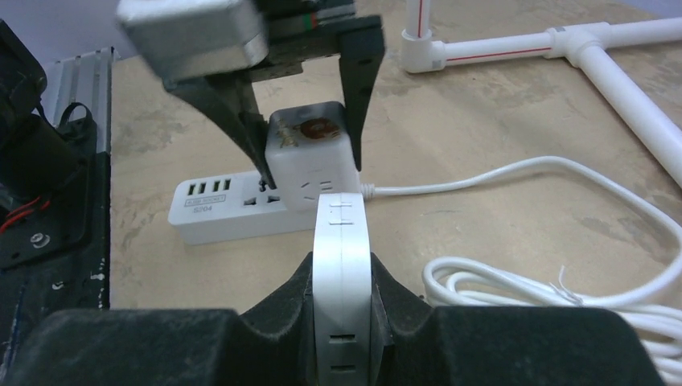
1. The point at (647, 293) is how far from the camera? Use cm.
21.1 cm
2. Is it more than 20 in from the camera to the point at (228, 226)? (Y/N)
N
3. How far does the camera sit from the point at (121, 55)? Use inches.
21.8 in
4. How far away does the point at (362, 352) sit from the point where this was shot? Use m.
0.098 m
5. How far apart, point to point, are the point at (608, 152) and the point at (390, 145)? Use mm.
199 mm
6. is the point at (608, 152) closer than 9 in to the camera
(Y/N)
N
